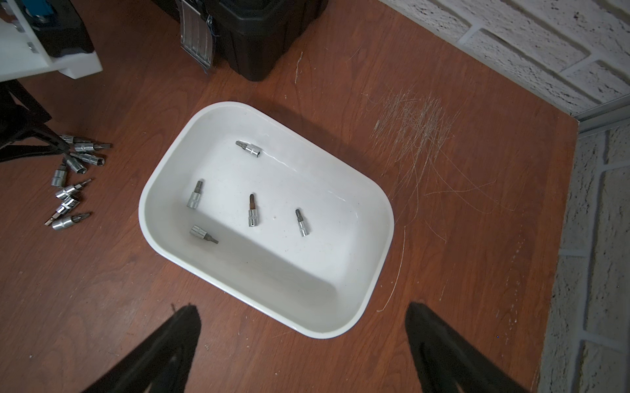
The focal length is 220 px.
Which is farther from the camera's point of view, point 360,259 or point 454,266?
point 454,266

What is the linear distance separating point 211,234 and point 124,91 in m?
0.205

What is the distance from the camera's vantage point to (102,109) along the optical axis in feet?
0.898

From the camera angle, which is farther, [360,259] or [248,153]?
[248,153]

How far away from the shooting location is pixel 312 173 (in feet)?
0.952

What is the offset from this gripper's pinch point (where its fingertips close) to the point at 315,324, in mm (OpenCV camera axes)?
(11, 76, 132)

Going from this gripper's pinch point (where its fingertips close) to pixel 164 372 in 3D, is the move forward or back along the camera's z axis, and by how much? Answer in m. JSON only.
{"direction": "back", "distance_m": 0.024}

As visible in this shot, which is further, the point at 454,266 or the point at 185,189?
the point at 454,266

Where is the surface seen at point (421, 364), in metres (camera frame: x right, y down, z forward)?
(0.044, 0.060, 0.082)

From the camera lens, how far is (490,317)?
0.318m

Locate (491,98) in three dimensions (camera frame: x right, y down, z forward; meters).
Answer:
(0.325, -0.153, 0.382)

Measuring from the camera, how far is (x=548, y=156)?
0.381 metres

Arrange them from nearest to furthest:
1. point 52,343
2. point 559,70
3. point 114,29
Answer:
point 52,343
point 114,29
point 559,70

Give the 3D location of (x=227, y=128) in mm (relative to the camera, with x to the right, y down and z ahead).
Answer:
(-94, -75, 272)

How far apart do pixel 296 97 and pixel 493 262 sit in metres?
0.375

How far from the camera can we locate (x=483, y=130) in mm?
368

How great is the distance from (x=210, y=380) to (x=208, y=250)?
0.137m

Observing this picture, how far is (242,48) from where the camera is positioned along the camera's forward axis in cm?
25.0

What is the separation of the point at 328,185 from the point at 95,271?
0.287 metres

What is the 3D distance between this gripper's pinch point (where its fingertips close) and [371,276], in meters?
0.160

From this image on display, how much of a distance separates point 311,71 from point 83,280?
1.239 ft

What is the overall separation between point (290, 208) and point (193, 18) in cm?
22.9

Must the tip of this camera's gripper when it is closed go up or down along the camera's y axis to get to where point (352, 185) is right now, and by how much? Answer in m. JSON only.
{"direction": "up", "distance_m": 0.060}

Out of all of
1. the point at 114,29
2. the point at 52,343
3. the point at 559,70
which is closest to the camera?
the point at 52,343

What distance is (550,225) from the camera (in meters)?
0.359

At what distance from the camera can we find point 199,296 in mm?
261

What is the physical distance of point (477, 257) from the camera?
1.080 ft
